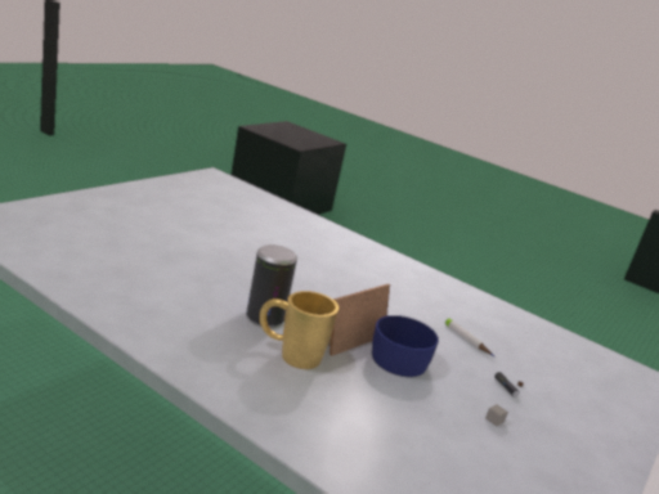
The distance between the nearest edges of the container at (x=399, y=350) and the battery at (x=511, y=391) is 10.8 centimeters.
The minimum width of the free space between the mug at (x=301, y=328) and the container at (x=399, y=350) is 7.7 centimeters.
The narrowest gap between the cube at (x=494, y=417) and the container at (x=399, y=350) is 11.6 centimeters.
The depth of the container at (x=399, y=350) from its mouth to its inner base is 4.9 centimeters.
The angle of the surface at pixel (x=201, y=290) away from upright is 90°.
